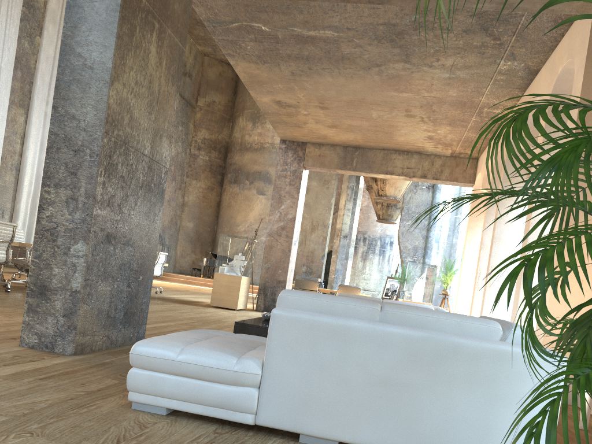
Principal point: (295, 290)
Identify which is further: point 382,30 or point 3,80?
point 3,80

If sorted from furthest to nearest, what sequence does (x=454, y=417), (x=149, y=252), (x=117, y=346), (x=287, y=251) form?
(x=287, y=251), (x=149, y=252), (x=117, y=346), (x=454, y=417)

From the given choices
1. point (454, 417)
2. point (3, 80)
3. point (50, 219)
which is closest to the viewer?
point (454, 417)

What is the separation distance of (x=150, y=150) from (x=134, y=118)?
1.16 feet

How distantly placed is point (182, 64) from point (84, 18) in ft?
3.74

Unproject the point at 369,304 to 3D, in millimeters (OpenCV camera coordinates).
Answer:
(361, 70, 2508)

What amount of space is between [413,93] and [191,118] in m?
20.0

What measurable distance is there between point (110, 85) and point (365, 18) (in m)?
3.42

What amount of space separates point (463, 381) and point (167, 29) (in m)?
3.82

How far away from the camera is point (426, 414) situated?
2324 millimetres

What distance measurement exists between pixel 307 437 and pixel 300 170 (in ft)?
30.8

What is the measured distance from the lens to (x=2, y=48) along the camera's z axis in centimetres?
1320

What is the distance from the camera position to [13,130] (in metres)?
14.2

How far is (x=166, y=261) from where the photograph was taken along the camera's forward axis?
25.2m

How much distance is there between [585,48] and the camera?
4.77 metres

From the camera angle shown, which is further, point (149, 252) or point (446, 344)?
point (149, 252)

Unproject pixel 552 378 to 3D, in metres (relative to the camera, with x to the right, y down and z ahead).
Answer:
(0.58, 0.20, 1.16)

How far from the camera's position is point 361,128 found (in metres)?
9.72

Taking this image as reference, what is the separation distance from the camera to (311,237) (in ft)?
59.7

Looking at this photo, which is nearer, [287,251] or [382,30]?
[382,30]

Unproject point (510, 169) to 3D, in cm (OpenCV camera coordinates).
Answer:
(328, -186, 777)

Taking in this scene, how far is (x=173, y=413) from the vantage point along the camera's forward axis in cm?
261

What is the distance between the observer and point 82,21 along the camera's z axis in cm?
369
